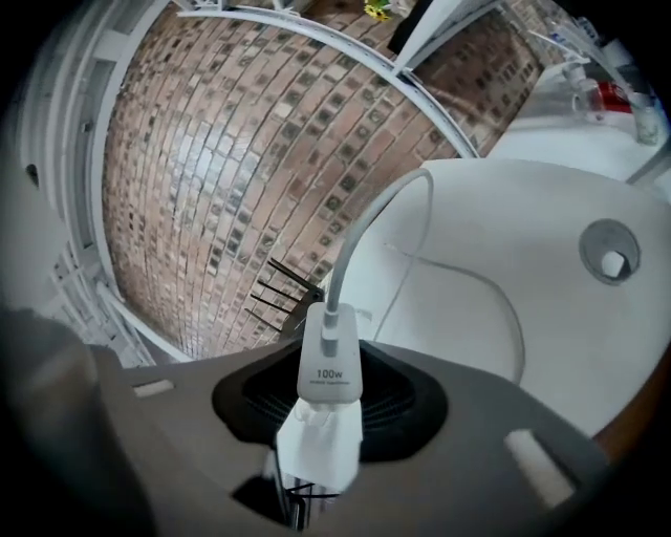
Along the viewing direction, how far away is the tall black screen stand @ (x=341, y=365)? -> I'd need a view that shows the tall black screen stand, and this one doesn't.
